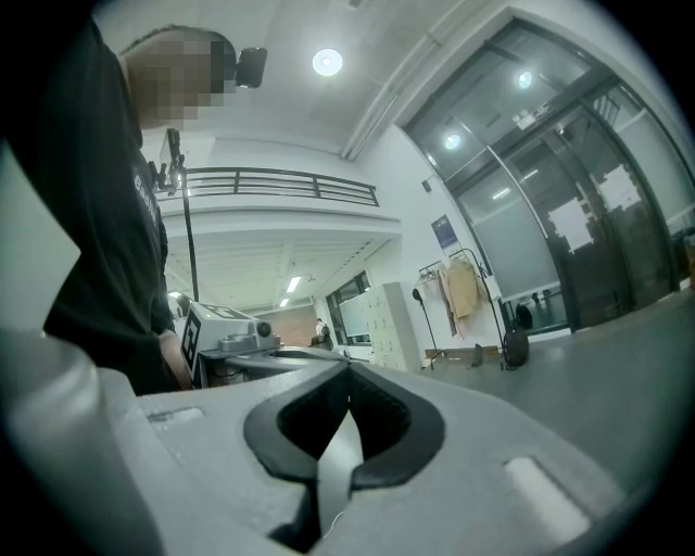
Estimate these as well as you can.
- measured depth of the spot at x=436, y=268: 2.35 m
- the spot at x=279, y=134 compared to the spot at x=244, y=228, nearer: The spot at x=244, y=228
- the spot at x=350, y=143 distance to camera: 3.30 m
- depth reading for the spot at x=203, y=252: 2.22 m
